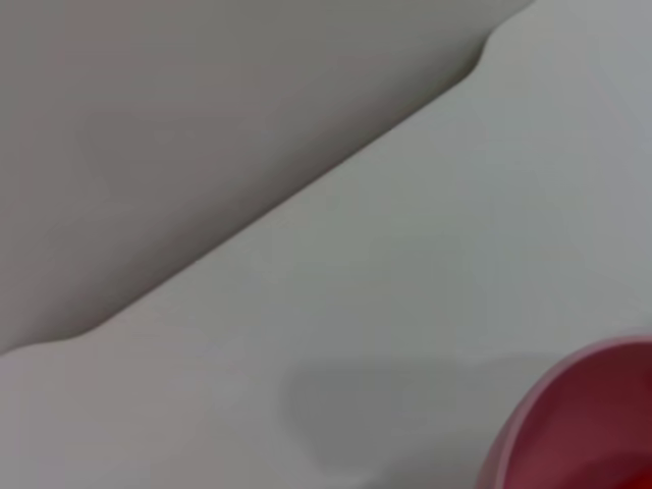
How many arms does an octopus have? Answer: An octopus has eight arms.
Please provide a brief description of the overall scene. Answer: The scene shows a smooth, pale surface with a grey area beyond a diagonal edge at the upper left. A rounded pink container is partly visible in the lower right corner, with a small portion of something bright red inside it. Soft shadows fall on the pale surface beside the container.
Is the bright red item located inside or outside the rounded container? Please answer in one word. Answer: Inside
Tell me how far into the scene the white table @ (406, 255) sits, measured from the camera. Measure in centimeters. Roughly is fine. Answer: 36 cm
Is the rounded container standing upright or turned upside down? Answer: The container is standing upright with its opening visible.
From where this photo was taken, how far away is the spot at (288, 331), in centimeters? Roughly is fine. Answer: 35 cm
